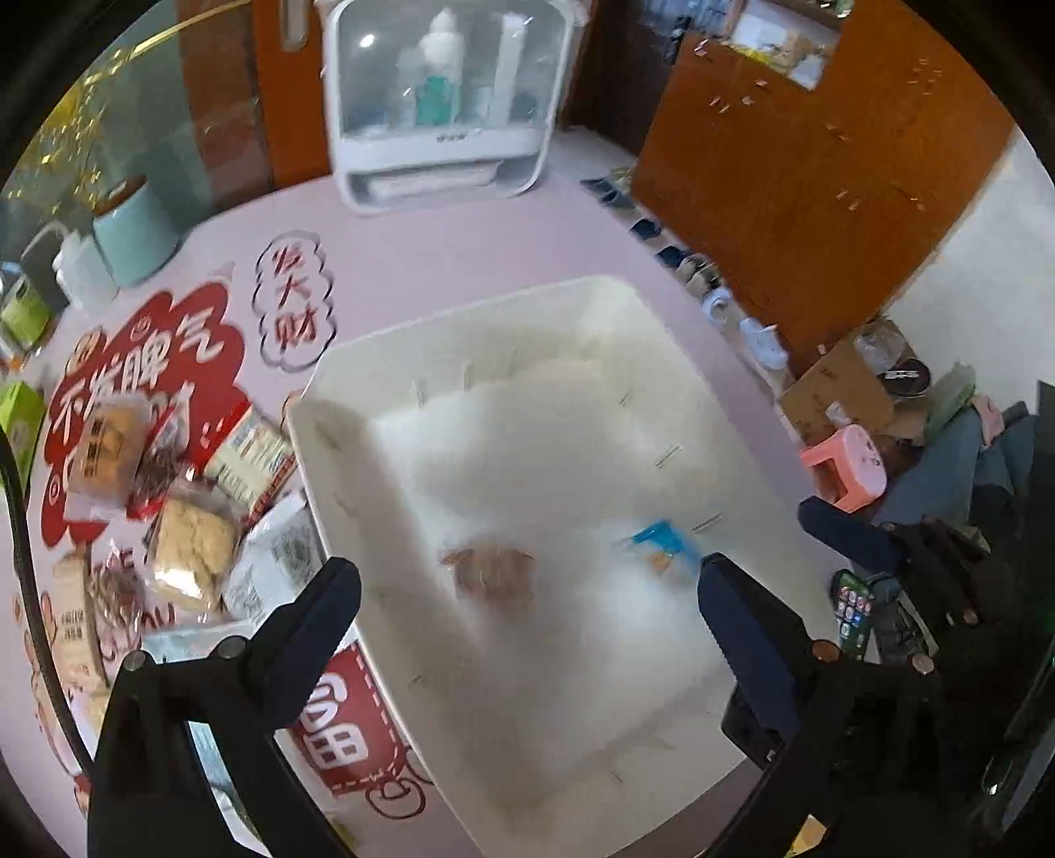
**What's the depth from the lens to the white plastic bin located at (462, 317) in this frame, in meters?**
about 0.244 m

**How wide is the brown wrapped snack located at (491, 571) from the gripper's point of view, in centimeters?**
about 3.8 cm

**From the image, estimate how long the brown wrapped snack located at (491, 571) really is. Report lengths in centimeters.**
about 6.1 cm

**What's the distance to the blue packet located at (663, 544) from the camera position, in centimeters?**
about 27.9 cm

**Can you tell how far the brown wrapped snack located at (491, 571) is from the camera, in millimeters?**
about 246 mm

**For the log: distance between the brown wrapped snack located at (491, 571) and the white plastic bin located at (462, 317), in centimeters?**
about 16.0 cm

